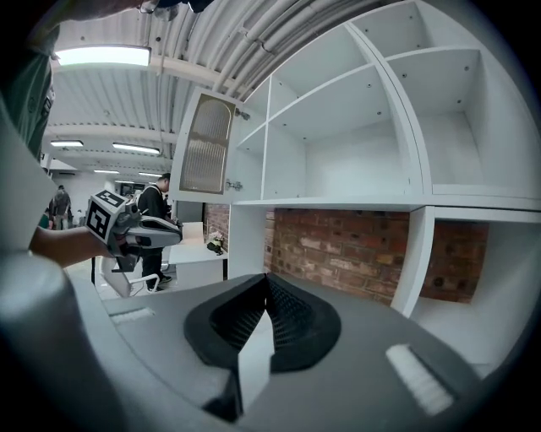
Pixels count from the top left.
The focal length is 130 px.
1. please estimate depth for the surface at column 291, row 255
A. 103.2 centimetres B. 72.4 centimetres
B.
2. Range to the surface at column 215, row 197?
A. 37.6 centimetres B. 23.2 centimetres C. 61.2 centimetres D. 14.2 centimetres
C.
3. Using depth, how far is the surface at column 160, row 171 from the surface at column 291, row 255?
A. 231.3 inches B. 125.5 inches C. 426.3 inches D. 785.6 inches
A.
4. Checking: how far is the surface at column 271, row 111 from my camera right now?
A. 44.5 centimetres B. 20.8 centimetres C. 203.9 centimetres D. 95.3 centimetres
A.
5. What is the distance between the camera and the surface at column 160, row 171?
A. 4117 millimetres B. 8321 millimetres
A.
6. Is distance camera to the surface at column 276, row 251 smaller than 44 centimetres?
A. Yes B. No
B.
